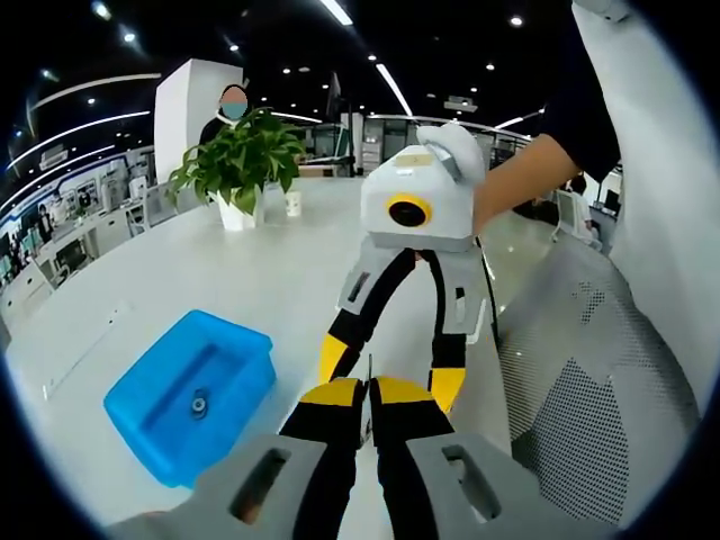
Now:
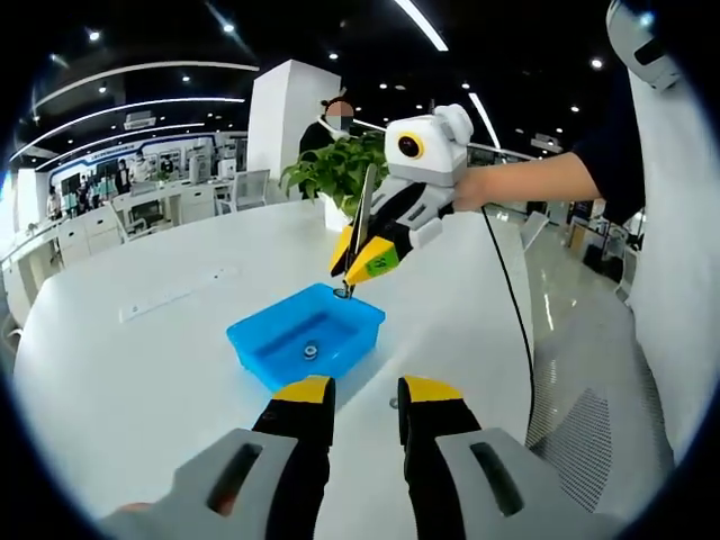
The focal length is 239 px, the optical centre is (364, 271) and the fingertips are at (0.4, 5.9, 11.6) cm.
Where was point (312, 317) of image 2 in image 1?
[199, 354]
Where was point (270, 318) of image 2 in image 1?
[151, 369]
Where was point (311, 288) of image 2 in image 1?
[187, 318]
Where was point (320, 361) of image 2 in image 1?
[209, 417]
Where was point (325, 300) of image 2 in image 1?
[208, 329]
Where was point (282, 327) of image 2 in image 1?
[168, 377]
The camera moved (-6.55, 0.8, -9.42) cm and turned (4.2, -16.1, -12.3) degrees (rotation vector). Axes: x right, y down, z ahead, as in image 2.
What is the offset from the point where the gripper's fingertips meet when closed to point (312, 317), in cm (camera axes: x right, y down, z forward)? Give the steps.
Same point in image 1: (199, 354)
Lens distortion: too large to triangulate
Depth ≈ 35.2 cm
Right of the camera ≈ -8.0 cm
Down from the camera ≈ 7.0 cm
Offset = (right, down, depth) - fingertips = (-8.0, 7.0, 35.2) - (0.4, 5.9, 11.6) = (-8.4, 1.1, 23.6) cm
Would closing now pinch that exact spot? no
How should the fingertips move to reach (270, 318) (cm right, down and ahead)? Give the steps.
Same point in image 1: (151, 369)
Lens distortion: too large to triangulate
Depth ≈ 29.0 cm
Right of the camera ≈ -12.3 cm
Down from the camera ≈ 6.1 cm
Offset = (right, down, depth) - fingertips = (-12.3, 6.1, 29.0) - (0.4, 5.9, 11.6) = (-12.7, 0.2, 17.4) cm
Would closing now pinch that exact spot? no
